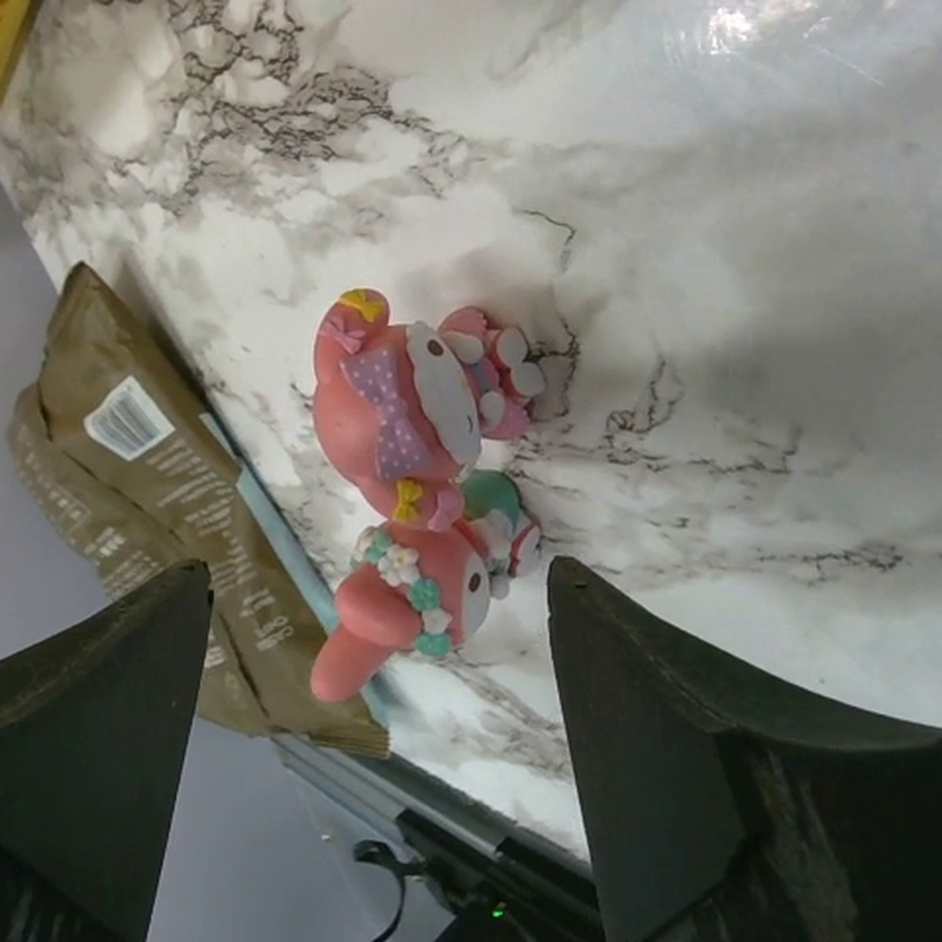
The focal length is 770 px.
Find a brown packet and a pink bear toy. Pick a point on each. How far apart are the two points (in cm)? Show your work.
Brown packet: pixel (120, 413), depth: about 37.3 cm
Pink bear toy: pixel (409, 393), depth: about 17.0 cm
Offset in the image plane: about 14.0 cm
Depth offset = 37.3 - 17.0 = 20.3 cm
Total distance = sqrt(offset in the image plane^2 + depth offset^2) = sqrt(14.0^2 + 20.3^2) = 24.7 cm
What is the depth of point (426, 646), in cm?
21.4
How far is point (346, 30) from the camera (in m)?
0.194
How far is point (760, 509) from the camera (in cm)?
17.2
